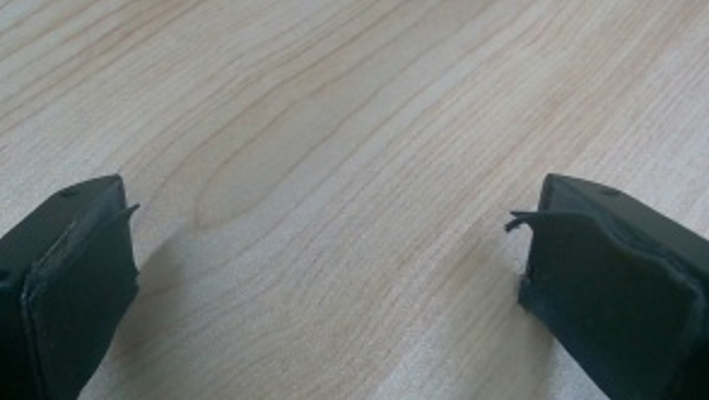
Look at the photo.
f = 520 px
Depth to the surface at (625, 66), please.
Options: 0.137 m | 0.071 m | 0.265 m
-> 0.137 m
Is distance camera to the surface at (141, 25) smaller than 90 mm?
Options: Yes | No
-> No
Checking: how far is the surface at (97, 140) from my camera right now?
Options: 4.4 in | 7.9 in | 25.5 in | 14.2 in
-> 4.4 in
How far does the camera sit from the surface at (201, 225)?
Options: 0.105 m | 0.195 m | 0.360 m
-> 0.105 m
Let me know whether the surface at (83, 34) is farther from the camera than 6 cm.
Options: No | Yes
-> Yes
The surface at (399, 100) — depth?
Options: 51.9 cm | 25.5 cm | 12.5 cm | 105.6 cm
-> 12.5 cm
